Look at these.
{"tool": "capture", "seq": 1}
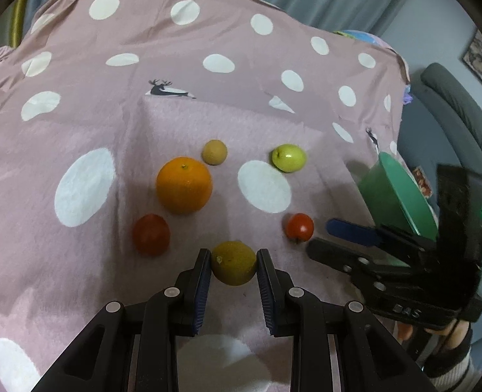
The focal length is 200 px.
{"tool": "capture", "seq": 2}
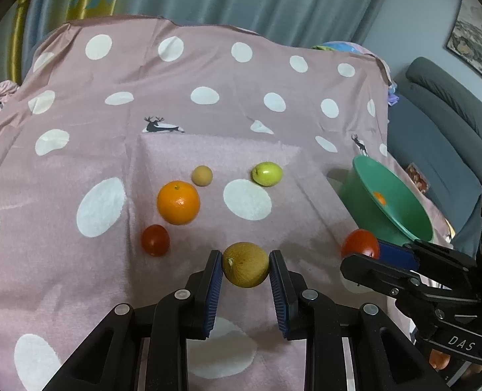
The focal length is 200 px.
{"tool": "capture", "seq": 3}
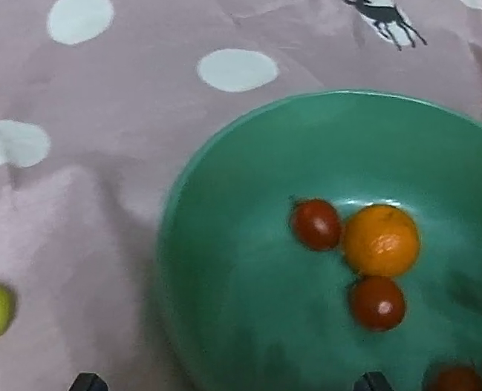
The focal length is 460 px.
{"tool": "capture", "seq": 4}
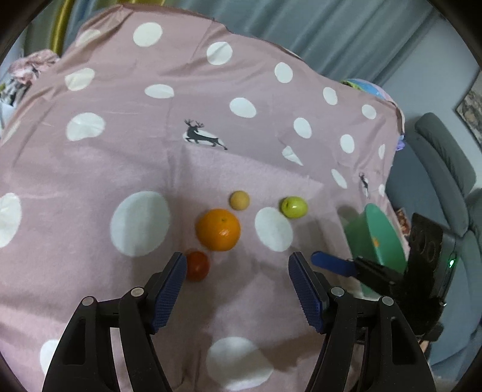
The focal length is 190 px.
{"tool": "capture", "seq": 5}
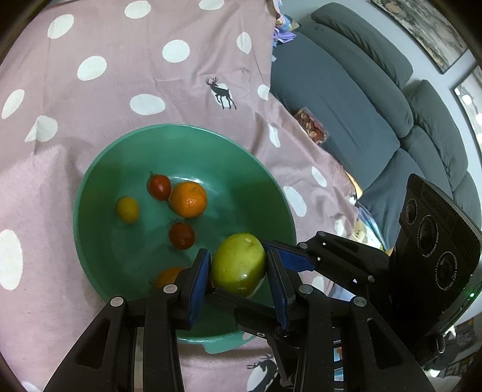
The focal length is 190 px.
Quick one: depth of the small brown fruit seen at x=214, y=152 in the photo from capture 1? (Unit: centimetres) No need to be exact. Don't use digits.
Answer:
Twenty centimetres.
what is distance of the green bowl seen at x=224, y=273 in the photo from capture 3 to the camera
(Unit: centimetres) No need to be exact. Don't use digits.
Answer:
Twenty-four centimetres.
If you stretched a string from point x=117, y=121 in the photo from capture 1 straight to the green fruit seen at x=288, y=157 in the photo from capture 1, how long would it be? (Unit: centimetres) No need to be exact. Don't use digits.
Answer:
Nineteen centimetres.
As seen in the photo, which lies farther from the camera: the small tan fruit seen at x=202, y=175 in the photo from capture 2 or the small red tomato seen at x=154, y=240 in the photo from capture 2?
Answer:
The small tan fruit.
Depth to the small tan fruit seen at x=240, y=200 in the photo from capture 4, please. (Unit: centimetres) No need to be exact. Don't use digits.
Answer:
Twenty-four centimetres.
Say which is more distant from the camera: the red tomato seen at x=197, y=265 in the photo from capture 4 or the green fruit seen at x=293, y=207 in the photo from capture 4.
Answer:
The green fruit.
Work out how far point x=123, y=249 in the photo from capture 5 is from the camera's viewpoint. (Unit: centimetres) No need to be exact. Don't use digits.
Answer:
Sixteen centimetres.
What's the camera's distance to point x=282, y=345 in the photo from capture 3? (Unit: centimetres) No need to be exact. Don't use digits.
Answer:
Twenty-two centimetres.
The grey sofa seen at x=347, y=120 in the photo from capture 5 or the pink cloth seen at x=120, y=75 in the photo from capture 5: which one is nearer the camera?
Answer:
The pink cloth.
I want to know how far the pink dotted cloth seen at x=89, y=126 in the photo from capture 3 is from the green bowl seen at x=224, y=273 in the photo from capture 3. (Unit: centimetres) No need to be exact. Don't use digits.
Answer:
Eighteen centimetres.
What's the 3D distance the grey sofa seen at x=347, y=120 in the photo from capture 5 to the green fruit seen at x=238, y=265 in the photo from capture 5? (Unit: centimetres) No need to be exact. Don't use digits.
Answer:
Sixty-six centimetres.
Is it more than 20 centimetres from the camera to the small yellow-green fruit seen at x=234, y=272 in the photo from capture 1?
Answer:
Nope.
